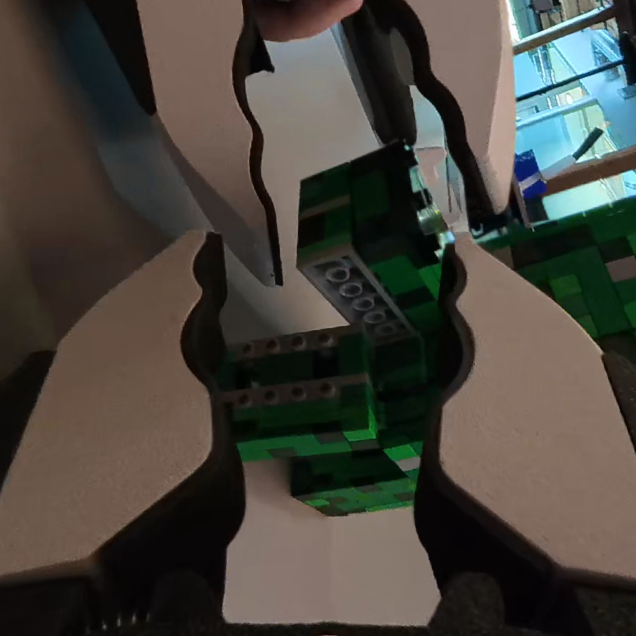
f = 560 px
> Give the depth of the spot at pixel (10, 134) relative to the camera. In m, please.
0.129m
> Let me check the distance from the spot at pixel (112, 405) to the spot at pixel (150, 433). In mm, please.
8mm
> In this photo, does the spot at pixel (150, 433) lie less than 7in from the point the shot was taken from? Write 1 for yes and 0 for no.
1
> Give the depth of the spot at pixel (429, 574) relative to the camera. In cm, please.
32.7cm
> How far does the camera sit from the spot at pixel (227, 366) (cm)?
17.2cm
